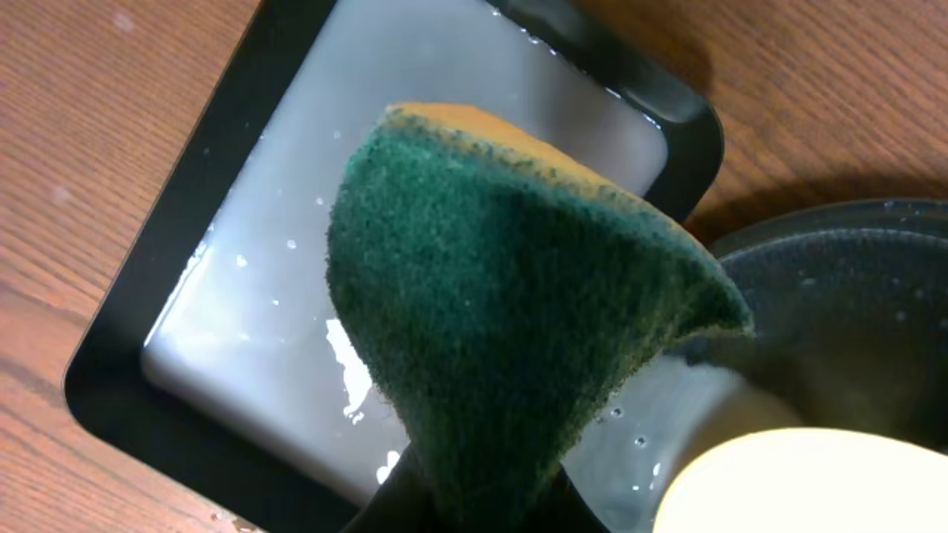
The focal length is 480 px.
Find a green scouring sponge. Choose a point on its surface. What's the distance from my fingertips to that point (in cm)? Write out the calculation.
Where the fingertips would meet: at (471, 437), depth ≈ 9.5 cm
Green scouring sponge: at (519, 280), depth ≈ 6.3 cm
Ahead = object depth − fingertip depth = 6.3 − 9.5 = -3.2 cm
Right of the fingertips ≈ 0.7 cm
Down from the fingertips ≈ -3.2 cm
Distance = √(ahead² + right² + down²) = √((-3.2)² + 0.7² + (-3.2)²) = 4.6 cm
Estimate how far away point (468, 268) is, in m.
0.063
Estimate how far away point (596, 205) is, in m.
0.066
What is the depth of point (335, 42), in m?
0.223
